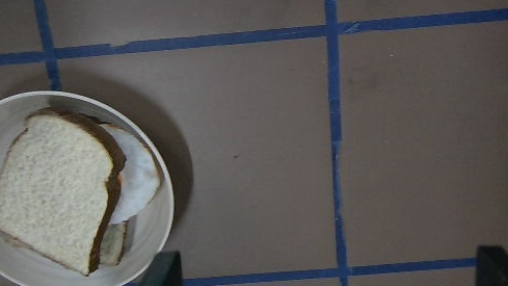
> In which lateral direction, left or right, does the bread at 55,197 sit relative to the gripper?
Looks like left.
> depth from camera for the bread at 55,197
Give it in cm.
The camera is 40.7 cm from the bread at 55,197.
